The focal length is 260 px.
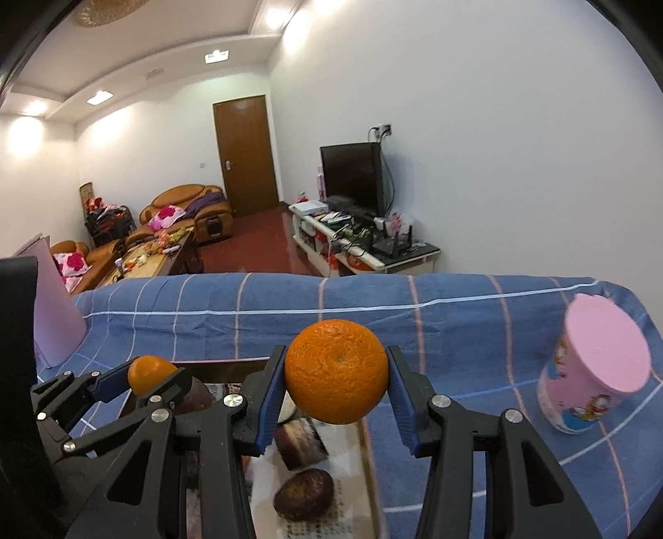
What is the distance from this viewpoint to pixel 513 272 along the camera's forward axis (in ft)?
2.86

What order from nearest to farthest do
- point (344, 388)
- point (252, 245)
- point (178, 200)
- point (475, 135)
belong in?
1. point (344, 388)
2. point (475, 135)
3. point (252, 245)
4. point (178, 200)

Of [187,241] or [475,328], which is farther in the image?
[187,241]

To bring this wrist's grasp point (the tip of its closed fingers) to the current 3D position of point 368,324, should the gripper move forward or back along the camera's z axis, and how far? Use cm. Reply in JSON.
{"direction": "forward", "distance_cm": 9.8}

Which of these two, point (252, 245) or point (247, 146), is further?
point (247, 146)

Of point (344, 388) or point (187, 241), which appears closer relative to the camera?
point (344, 388)

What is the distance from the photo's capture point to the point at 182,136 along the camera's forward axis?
3024 millimetres

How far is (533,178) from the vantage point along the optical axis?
2.113 ft

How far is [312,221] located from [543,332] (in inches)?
69.53

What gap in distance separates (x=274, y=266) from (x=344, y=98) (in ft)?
5.23

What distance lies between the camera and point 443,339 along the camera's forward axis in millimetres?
212

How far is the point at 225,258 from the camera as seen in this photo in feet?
8.49

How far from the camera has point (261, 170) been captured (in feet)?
12.80

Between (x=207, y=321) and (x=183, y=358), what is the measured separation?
0.06 metres

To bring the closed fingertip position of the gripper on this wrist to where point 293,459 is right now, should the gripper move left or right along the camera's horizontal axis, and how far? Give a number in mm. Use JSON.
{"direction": "left", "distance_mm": 27}

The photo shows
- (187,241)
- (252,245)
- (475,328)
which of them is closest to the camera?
(475,328)

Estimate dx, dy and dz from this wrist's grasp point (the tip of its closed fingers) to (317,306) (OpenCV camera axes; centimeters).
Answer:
(-1.7, -1.6, 11.2)

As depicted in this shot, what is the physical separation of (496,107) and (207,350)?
45.49 inches

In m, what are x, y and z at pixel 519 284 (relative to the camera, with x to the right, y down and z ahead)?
(0.196, -0.001, 0.218)

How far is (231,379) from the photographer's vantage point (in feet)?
0.69

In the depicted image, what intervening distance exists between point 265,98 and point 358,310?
15.170ft

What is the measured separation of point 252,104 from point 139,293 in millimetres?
4420

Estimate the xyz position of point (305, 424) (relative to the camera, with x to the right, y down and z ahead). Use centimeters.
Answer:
(-1.9, 9.4, 15.2)

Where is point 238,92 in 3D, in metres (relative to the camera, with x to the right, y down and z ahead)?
(-1.598, -3.198, 3.100)

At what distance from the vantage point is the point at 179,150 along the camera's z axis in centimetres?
310.1

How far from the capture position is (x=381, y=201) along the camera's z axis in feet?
4.63

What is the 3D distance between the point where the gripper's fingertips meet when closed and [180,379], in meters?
0.11
